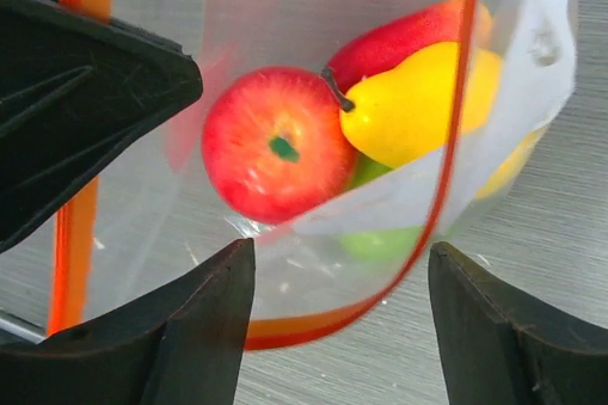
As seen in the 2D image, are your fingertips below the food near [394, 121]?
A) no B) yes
B
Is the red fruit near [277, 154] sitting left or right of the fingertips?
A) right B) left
B
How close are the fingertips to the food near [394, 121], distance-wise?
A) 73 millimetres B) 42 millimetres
A
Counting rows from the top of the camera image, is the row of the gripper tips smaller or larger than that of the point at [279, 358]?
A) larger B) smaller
B
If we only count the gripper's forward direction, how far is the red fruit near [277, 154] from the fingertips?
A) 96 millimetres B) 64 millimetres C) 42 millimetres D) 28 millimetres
B
